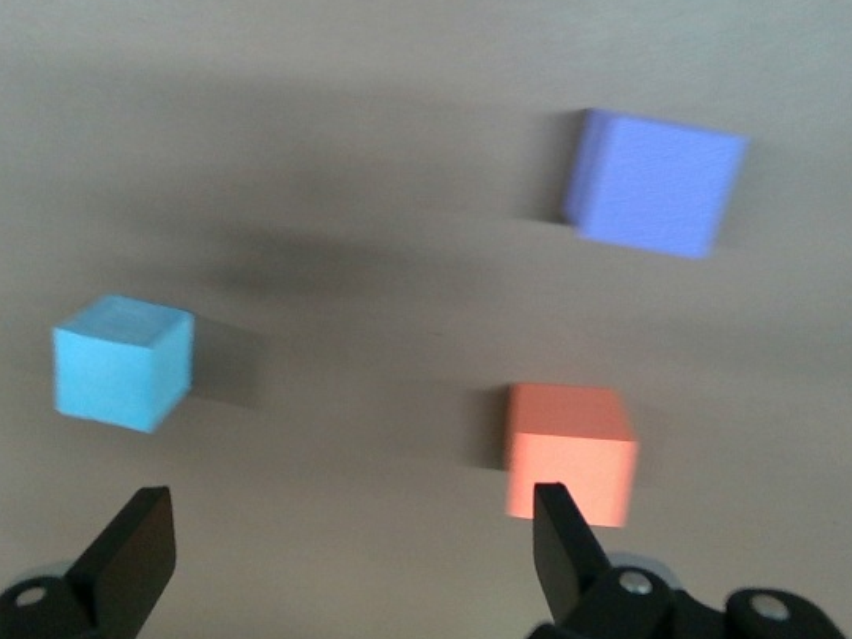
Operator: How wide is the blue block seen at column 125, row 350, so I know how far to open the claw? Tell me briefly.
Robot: Somewhere near 8.8 cm.
